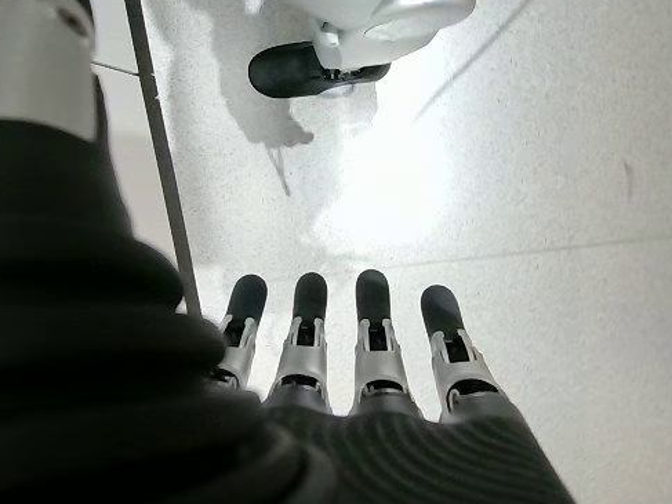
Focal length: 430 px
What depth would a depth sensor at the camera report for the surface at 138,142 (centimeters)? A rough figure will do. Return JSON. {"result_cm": 46}
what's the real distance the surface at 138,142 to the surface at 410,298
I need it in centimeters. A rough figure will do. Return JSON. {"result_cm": 42}
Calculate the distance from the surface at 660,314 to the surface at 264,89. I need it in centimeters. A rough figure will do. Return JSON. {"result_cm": 65}
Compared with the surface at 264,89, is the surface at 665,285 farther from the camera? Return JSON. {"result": true}
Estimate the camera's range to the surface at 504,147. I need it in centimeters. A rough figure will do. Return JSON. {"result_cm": 60}
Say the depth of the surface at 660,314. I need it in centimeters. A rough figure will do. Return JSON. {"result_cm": 67}
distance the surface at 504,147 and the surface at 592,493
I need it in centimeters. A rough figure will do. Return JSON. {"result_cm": 56}
